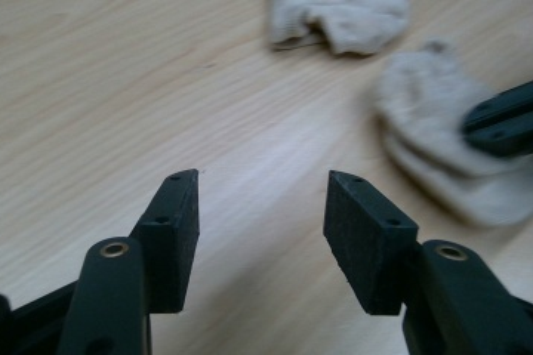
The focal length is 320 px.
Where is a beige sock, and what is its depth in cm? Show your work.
Position in the image: (361, 24)
Edges: (270, 27), (404, 27)
Span in pixels = 404 - 270 = 134 px
True span ≈ 9.2 cm
Depth = focal length * true span / span in pixels = 320 * 9.2 / 134 = 22.0 cm
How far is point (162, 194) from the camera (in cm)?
8.6
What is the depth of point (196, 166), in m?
0.163
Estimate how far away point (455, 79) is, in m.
0.174
